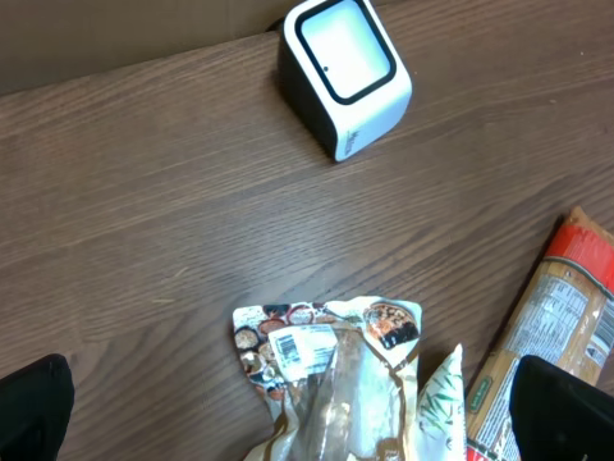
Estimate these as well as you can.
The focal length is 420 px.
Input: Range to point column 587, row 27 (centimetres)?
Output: 51.0 centimetres
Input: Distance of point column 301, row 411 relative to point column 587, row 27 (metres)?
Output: 0.619 metres
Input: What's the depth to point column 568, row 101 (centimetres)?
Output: 47.3 centimetres
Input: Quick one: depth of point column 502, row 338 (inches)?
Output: 14.6 inches
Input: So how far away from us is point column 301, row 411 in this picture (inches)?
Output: 2.6 inches
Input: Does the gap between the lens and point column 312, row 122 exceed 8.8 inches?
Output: yes
